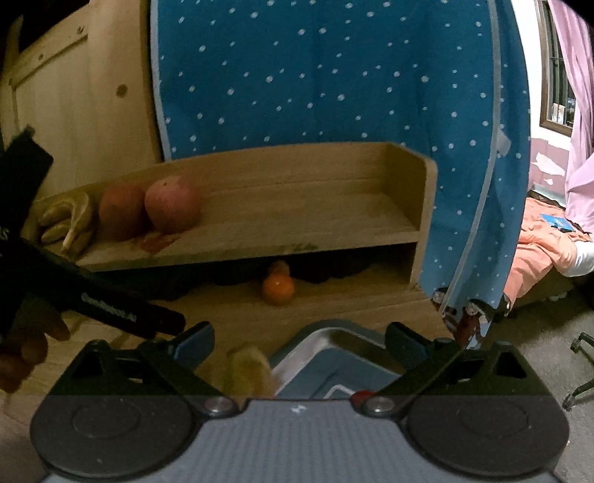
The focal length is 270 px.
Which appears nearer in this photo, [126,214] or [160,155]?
[126,214]

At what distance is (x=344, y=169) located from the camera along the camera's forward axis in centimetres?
32.4

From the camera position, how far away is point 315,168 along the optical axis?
321mm

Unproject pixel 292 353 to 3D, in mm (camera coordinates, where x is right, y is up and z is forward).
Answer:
(-5, -77, 213)

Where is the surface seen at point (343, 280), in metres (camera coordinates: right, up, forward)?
(0.051, -0.026, 0.307)

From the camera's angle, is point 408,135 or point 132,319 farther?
point 408,135

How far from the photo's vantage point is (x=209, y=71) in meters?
0.256

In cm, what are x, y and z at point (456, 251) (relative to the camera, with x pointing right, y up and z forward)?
(23.7, 0.9, 36.6)

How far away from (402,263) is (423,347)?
224mm

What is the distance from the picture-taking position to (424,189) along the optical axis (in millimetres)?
234

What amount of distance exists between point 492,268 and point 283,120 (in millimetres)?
368

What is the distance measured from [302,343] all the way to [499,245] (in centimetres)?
31.9

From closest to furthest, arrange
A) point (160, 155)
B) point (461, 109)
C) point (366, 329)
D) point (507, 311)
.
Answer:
point (366, 329) < point (461, 109) < point (160, 155) < point (507, 311)

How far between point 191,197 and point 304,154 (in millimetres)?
141

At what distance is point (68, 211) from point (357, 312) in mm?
396

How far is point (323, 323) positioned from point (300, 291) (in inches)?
2.66

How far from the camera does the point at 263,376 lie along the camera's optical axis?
16.6 centimetres

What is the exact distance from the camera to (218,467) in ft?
0.118

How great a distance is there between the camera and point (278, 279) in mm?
275

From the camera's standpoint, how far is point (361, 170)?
0.325m

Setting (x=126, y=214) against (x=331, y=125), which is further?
(x=331, y=125)

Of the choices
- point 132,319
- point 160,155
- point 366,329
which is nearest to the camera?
point 132,319

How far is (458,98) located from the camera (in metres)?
0.246
